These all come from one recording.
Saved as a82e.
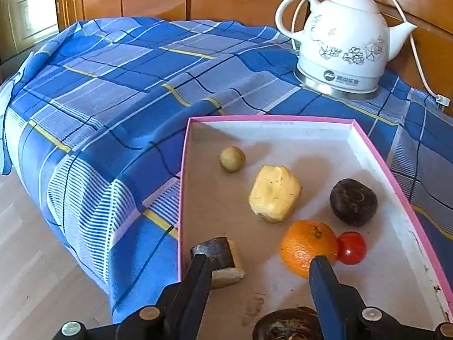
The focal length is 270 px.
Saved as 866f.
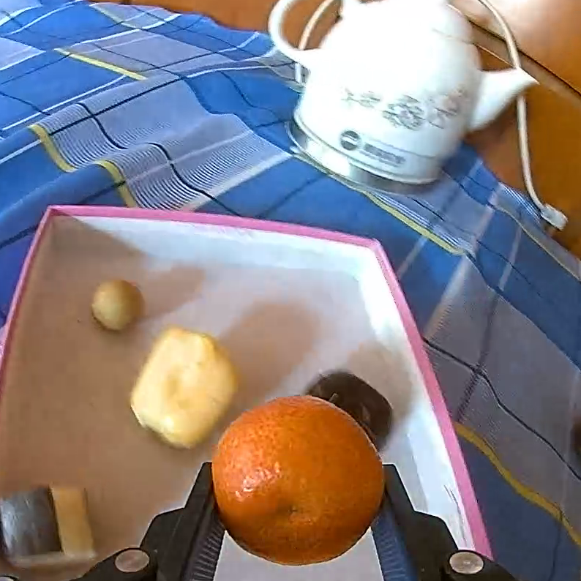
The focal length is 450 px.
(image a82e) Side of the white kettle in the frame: right.
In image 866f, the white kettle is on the right.
